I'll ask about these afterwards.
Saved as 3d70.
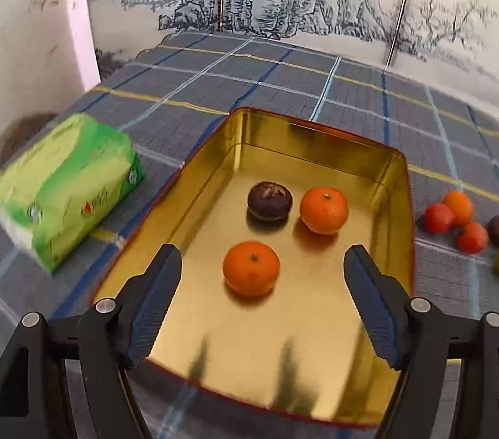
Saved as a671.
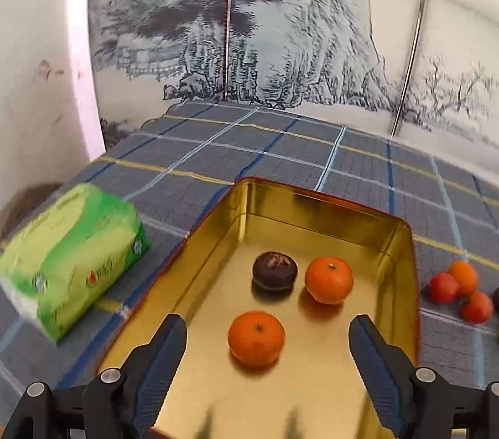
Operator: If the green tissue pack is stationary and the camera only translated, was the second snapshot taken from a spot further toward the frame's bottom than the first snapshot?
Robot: No
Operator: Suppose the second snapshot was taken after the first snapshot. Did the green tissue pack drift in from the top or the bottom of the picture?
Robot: The top
